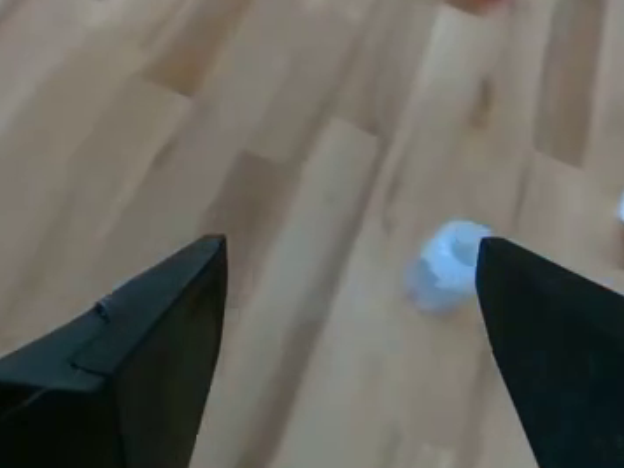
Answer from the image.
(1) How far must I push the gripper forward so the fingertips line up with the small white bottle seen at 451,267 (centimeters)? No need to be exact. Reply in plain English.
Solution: Along the gripper's pointing direction, the small white bottle seen at 451,267 lies ahead of the fingertips by 15 centimeters.
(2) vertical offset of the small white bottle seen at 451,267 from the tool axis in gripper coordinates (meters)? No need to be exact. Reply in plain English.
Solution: The TCP, moving up or down in the end effector's frame to center on the small white bottle seen at 451,267, needs to go 0.09 meters down.
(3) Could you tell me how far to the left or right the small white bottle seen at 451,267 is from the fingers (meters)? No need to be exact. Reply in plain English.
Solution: The left-right offset of the small white bottle seen at 451,267 with respect to the end effector is 0.06 meters to the right.
